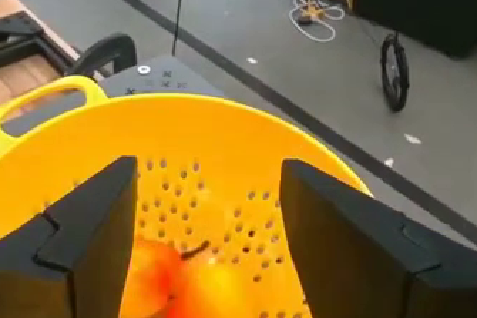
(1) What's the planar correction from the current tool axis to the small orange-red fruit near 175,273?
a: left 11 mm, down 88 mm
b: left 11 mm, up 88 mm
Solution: a: left 11 mm, down 88 mm
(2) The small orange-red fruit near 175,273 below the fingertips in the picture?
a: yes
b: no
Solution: a: yes
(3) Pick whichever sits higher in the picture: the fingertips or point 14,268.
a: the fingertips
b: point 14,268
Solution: a: the fingertips
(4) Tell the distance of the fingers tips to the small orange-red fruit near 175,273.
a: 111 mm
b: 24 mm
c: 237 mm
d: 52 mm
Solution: a: 111 mm
